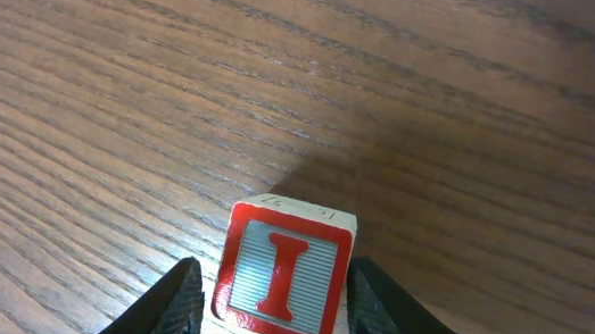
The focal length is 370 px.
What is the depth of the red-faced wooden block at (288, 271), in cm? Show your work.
Real size ≈ 2.8 cm
Edge pixels: (223, 256), (342, 284)
Size in pixels = √((342 - 223)² + (284 - 256)²) = 122 px
Depth = focal length · real size / size in pixels = 370 · 2.8 / 122 = 8.5 cm
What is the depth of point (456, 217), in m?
0.104
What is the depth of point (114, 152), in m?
0.132
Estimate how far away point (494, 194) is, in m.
0.102
